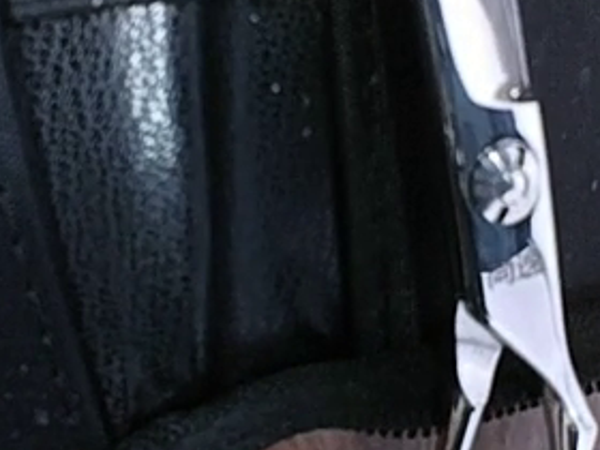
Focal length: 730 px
| the point at (33,228) z-depth | 63 mm. |
| the point at (163,376) range from camera | 77 mm. |
| the point at (423,213) depth | 79 mm. |
| 3D dist the point at (41,361) to the point at (241,427) | 24 mm. |
| the point at (356,309) to the point at (228,309) dist | 15 mm. |
| the point at (356,309) depth | 83 mm. |
| the point at (41,361) camera distance | 68 mm. |
